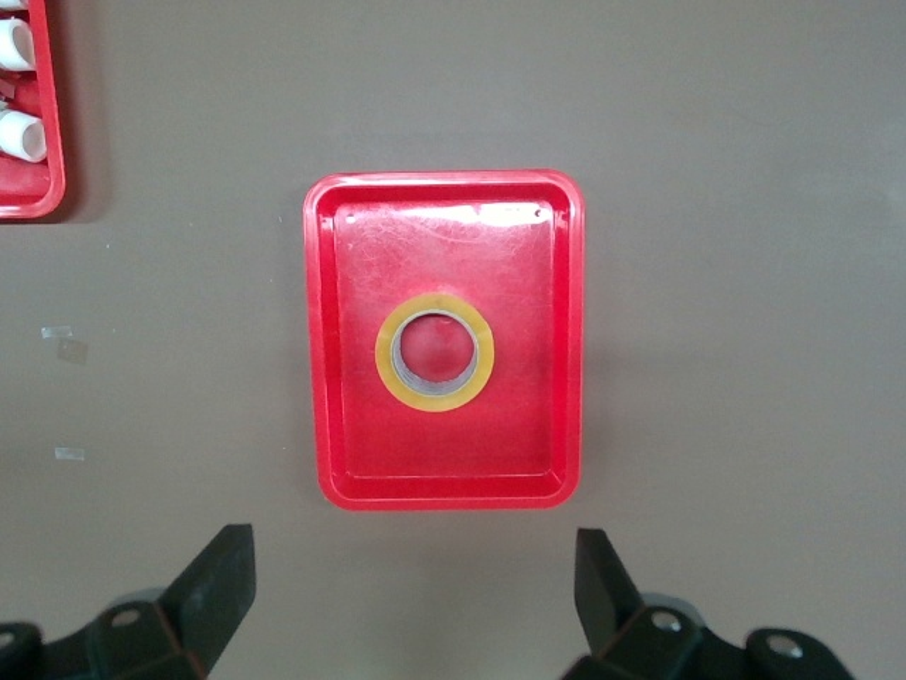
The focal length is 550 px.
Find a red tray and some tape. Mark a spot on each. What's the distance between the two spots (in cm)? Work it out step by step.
Red tray: pixel (445, 275), depth ≈ 55.1 cm
Tape: pixel (426, 395), depth ≈ 51.9 cm
Difference in the image plane ≈ 11.9 cm
Depth difference = 55.1 - 51.9 = 3.2 cm
Distance = √(difference in the image plane² + depth difference²) = √(11.9² + 3.2²) = 12.3 cm
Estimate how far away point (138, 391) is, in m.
0.572
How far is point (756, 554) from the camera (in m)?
0.593
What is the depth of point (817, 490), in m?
0.582
